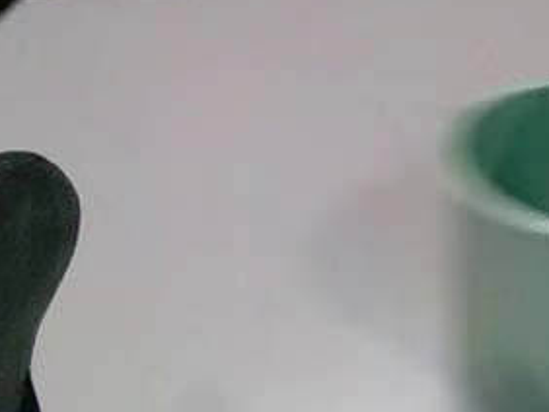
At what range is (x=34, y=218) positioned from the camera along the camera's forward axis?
3.46 inches

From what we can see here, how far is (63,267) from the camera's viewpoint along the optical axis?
0.098m

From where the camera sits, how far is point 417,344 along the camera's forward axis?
0.829 feet

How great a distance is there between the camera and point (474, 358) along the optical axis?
0.237 m

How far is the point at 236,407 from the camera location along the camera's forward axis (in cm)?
24.2

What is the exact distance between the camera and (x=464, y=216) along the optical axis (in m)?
0.211

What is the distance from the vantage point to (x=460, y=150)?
8.72 inches

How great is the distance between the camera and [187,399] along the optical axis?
246 mm

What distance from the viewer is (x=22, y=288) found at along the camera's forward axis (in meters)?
0.083
